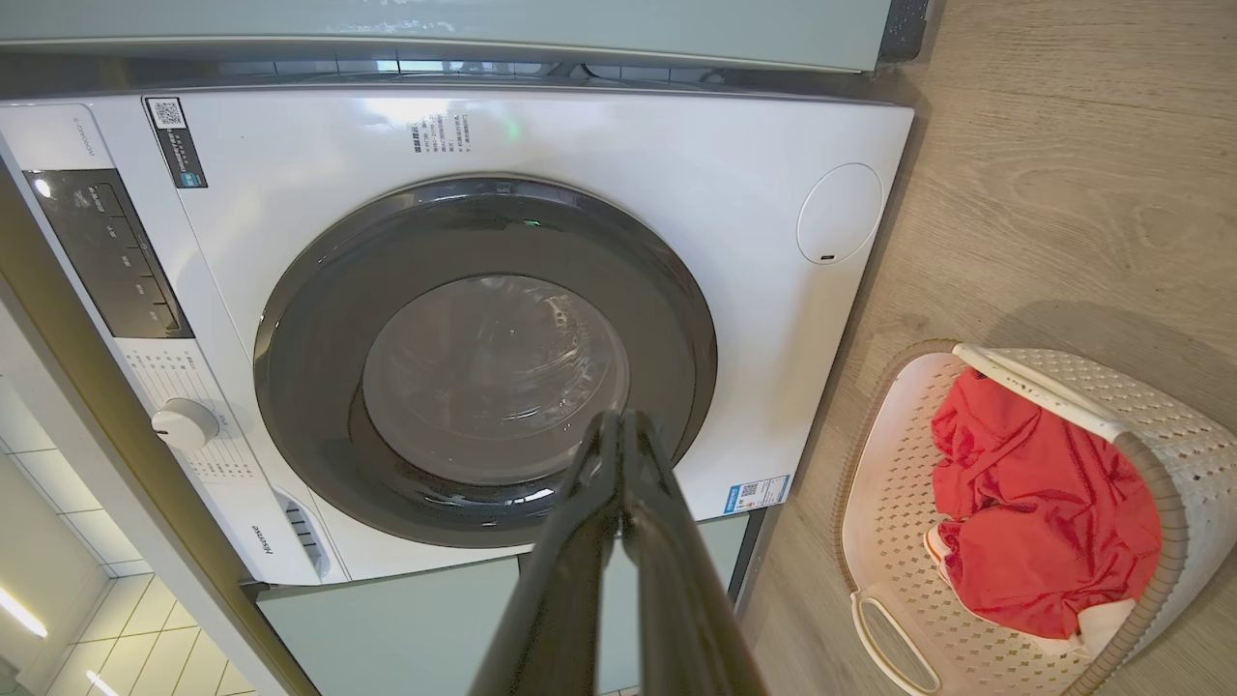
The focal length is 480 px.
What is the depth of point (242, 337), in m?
0.457
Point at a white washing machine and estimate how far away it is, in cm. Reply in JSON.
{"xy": [406, 272], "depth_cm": 43.4}
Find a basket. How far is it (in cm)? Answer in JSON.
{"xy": [981, 660], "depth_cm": 40.7}
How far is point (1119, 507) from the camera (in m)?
0.324
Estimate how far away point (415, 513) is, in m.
0.579
